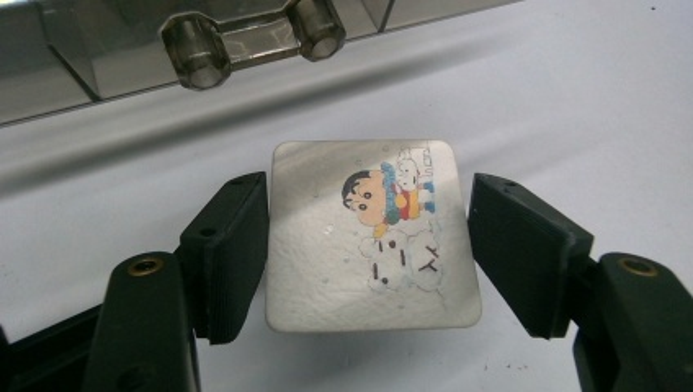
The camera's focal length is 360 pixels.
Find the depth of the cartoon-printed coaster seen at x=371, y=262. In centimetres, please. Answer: Its depth is about 8.8 cm.
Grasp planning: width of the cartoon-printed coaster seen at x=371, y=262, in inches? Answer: The cartoon-printed coaster seen at x=371, y=262: about 2.0 in.
